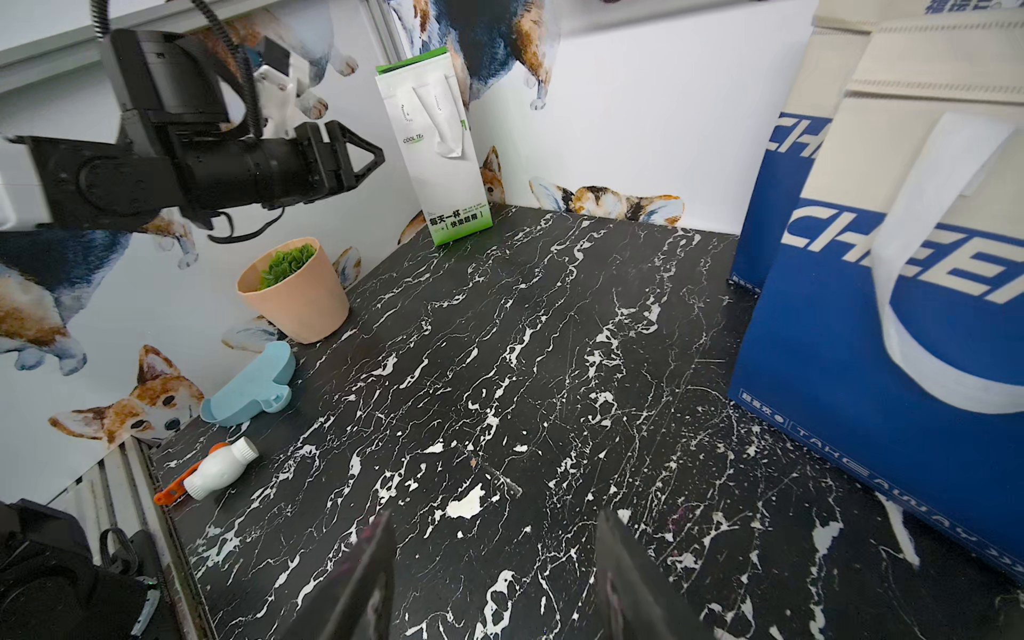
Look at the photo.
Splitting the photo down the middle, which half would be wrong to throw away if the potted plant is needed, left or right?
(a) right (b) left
(b) left

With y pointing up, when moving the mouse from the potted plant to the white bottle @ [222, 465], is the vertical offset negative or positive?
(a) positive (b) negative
(b) negative

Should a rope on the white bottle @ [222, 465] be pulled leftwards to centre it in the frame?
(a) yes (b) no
(b) no

